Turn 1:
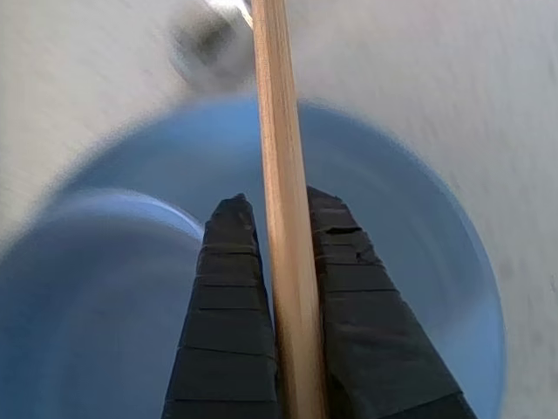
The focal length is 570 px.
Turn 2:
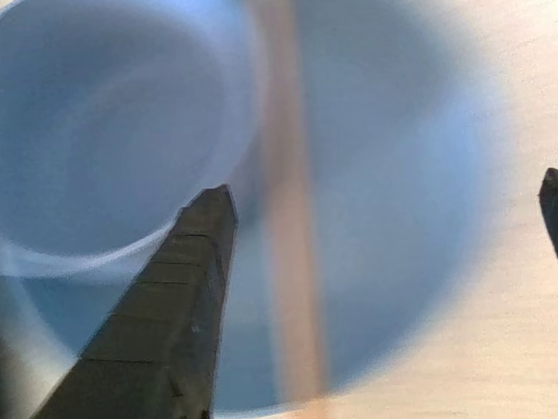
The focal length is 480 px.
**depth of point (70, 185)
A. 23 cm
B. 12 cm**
A.

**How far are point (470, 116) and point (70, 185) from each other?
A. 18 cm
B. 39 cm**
A.

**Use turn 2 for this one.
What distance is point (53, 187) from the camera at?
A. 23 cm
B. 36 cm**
A.

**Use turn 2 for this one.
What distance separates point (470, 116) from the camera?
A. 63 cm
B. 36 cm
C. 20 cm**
C.

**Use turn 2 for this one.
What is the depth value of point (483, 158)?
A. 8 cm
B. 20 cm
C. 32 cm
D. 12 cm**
B.

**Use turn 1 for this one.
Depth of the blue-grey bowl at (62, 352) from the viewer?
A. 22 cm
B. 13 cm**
A.

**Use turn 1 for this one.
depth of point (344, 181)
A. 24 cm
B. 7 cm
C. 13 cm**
A.

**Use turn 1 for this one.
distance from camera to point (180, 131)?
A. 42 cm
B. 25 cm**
B.

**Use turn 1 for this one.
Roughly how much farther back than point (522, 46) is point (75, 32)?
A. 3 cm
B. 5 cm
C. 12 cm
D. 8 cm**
D.

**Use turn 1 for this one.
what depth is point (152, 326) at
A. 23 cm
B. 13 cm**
A.

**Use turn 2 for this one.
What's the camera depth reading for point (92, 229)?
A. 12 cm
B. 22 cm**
B.

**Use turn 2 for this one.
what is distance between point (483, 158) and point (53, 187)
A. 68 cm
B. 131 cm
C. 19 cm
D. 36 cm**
C.

